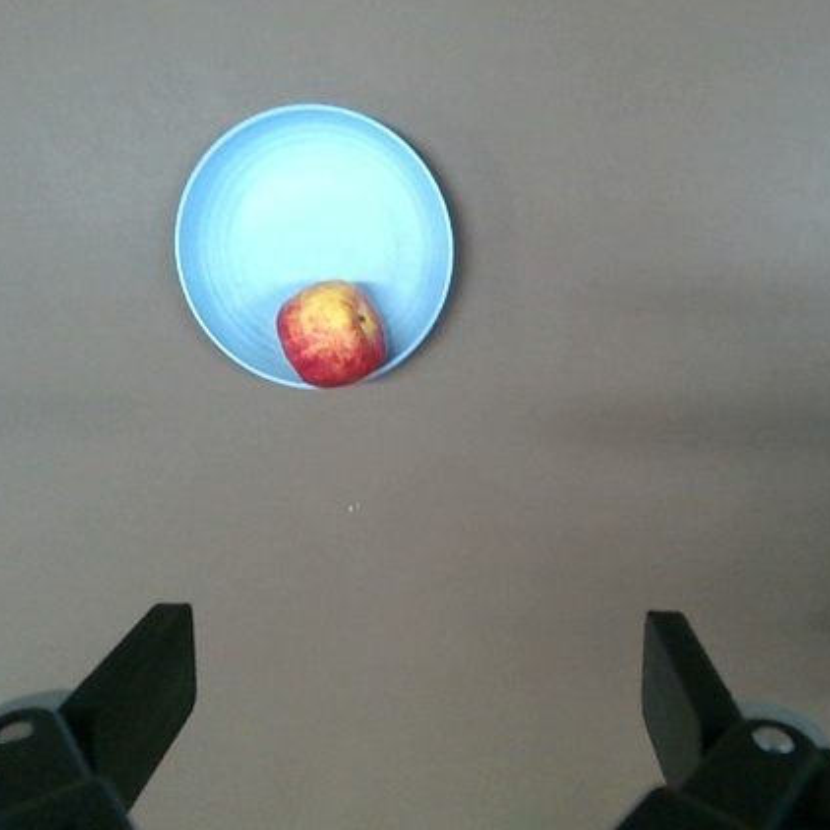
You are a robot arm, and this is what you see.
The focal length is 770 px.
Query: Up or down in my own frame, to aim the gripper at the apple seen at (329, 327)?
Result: up
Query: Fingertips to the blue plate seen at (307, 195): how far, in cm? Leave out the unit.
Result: 44.2
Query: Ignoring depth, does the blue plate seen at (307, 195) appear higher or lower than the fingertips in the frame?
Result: higher
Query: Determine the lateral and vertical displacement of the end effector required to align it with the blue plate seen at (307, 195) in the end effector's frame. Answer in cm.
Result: 10.7 left, 15.1 up
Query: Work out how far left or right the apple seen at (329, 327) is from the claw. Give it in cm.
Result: 8.2 left
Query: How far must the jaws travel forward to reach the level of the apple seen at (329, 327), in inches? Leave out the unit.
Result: 13.5
